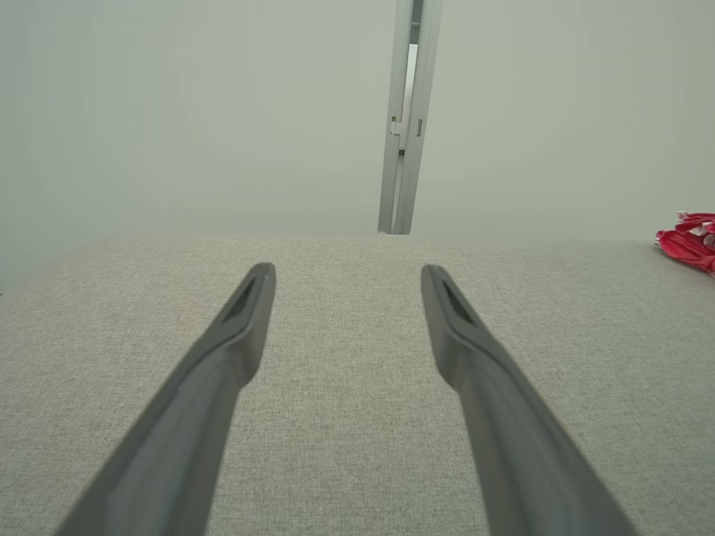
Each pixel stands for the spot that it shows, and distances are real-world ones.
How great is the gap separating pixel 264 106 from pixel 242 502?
70.9 centimetres

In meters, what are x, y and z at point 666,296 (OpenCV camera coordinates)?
(0.347, 0.032, 0.417)

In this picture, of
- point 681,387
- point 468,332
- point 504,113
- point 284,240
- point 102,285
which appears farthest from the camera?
point 504,113

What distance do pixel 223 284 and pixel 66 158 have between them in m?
0.64

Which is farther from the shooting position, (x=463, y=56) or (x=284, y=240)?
(x=463, y=56)

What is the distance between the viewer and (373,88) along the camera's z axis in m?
0.73

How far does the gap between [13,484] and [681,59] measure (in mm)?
1197

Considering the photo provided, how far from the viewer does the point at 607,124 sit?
31.75 inches

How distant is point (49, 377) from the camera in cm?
26.1

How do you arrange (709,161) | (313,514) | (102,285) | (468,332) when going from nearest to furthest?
(468,332) → (313,514) → (102,285) → (709,161)

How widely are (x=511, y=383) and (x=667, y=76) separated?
1039 millimetres

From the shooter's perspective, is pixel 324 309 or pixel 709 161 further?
pixel 709 161

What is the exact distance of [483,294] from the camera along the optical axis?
389 millimetres

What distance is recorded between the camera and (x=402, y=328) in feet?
1.09

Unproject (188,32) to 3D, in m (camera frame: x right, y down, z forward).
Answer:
(-0.320, -0.448, 0.644)

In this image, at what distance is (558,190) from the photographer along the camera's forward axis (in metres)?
0.87

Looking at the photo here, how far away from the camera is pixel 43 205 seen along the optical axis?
763 millimetres

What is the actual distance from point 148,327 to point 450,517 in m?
0.28

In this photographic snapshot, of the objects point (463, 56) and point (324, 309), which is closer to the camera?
point (324, 309)

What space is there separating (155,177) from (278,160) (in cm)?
27.5

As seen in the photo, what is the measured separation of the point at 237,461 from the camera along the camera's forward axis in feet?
0.72

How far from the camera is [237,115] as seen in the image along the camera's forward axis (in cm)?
72.5

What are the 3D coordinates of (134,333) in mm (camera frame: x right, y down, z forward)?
(-195, 58, 307)
